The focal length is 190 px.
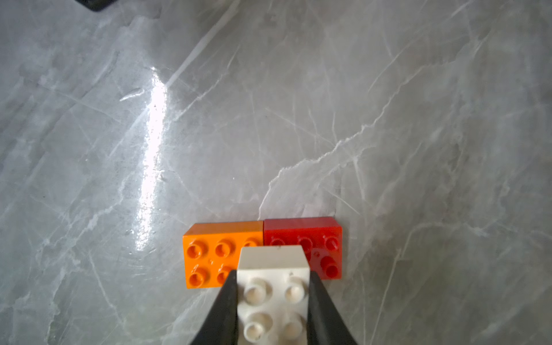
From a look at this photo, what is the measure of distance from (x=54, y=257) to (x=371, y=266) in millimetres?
221

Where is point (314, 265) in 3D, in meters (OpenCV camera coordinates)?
(0.024, 0.053, 0.119)

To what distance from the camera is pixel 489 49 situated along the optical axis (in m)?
0.131

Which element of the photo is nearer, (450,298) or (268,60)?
(268,60)

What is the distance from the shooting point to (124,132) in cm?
12.5

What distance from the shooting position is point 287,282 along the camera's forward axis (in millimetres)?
83

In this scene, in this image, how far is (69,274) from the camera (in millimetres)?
133

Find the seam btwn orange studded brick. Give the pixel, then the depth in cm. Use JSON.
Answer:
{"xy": [209, 254], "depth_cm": 11.6}

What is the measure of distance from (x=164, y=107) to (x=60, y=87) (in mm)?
64

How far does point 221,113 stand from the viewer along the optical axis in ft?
0.416

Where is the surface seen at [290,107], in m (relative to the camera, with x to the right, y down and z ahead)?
(0.011, -0.040, 0.129)

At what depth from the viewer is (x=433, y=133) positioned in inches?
5.31

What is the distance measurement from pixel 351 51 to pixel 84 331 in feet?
0.847

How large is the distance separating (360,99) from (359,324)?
15.5cm

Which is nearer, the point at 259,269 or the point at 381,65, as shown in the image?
the point at 259,269

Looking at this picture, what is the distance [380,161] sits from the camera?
0.135m

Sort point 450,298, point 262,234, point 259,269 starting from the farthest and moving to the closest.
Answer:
1. point 450,298
2. point 262,234
3. point 259,269

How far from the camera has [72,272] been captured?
13.3 centimetres
